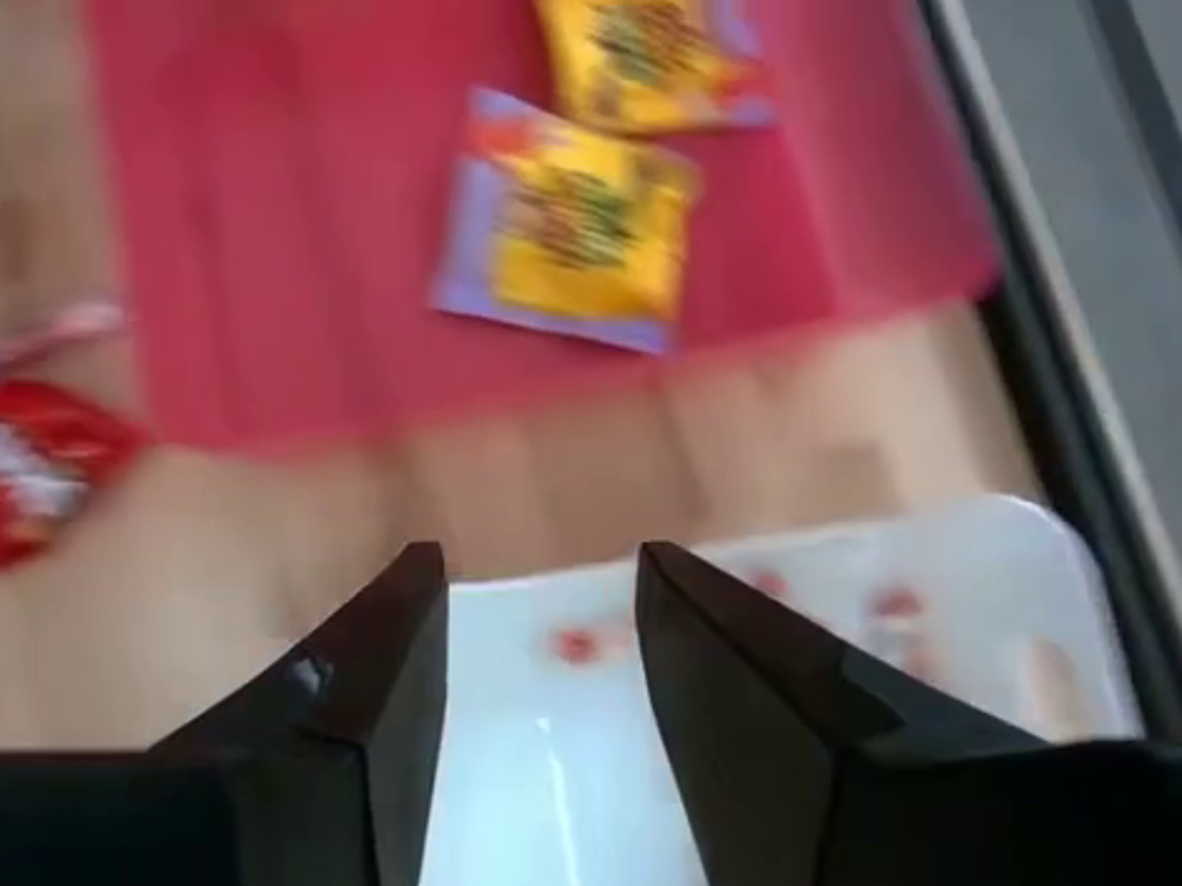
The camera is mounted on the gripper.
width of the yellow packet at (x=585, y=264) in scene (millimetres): 65
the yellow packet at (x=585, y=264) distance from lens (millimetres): 289
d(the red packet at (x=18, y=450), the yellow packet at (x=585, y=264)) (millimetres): 197
